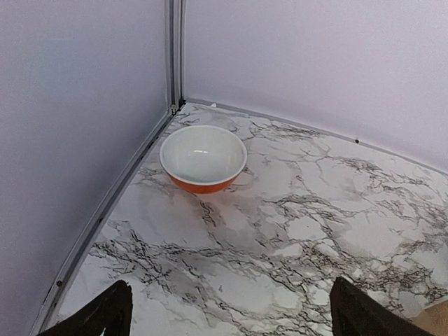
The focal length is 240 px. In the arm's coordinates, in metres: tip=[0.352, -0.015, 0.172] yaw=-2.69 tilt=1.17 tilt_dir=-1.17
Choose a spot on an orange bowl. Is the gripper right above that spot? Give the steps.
Orange bowl: at (203, 157)
Spot straight below the gripper: (213, 327)
Error right in the picture ≈ -0.024 m
Error up in the picture ≈ 0.233 m
Picture right, in the arm's axes = (cos(yaw), sin(yaw)) = (cos(-2.69), sin(-2.69)) = (-0.900, -0.436)
Picture up, in the arm's axes = (-sin(yaw), cos(yaw)) = (0.436, -0.900)
Move = error right × picture right + error up × picture up = -0.024 × (-0.900, -0.436) + 0.233 × (0.436, -0.900) = (0.123, -0.199) m
New position = tip + move = (0.352, -0.015) + (0.123, -0.199) = (0.475, -0.214) m
Length of the move = √(0.123² + (-0.199)²) = 0.234 m
Lined up (within 0.02 m)? 0.234 ≥ 0.02, so no
